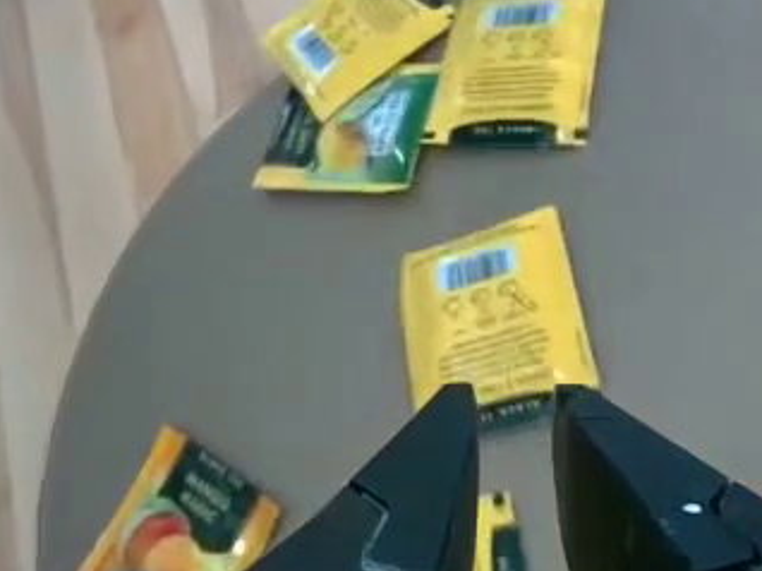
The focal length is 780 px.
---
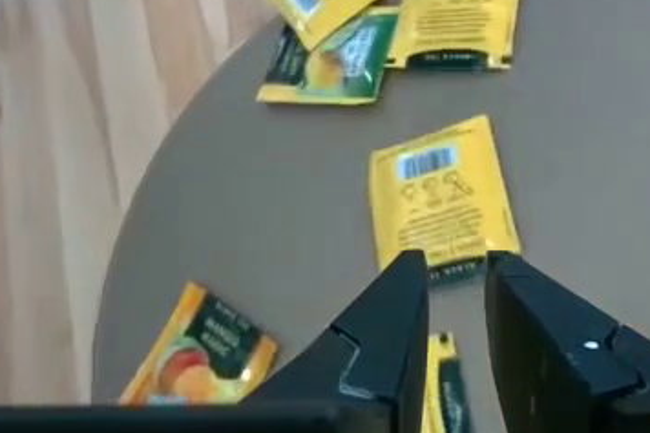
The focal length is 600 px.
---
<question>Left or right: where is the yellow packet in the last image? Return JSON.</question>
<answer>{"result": "right"}</answer>
